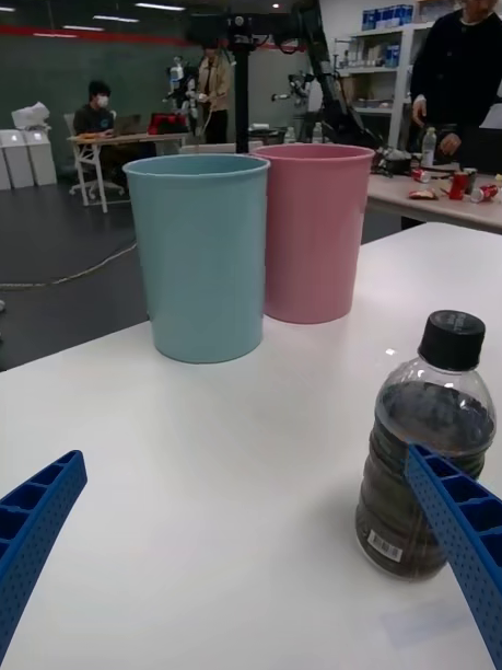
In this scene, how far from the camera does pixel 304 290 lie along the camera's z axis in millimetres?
590

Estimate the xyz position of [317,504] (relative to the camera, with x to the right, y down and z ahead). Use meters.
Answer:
(0.054, 0.137, 0.347)

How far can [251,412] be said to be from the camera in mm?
451

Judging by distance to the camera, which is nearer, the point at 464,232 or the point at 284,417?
the point at 284,417

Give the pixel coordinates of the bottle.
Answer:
(428, 446)

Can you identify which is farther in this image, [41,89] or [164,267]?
[41,89]

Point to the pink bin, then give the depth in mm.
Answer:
(313, 232), 547 mm

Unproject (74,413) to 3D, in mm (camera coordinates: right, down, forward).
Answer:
(-187, 83, 453)

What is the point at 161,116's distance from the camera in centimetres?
458.6

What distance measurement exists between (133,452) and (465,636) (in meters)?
0.290

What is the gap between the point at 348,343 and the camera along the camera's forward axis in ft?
1.874

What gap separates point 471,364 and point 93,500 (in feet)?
0.995

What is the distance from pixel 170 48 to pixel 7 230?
4.044 meters

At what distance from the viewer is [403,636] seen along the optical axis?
262 millimetres

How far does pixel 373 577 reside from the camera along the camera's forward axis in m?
0.294

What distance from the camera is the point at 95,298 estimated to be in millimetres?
2773

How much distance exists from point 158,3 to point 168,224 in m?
7.451

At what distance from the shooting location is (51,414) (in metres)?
0.452

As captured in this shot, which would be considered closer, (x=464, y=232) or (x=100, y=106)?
(x=464, y=232)

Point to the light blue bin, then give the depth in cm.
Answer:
(200,261), 46.3 cm
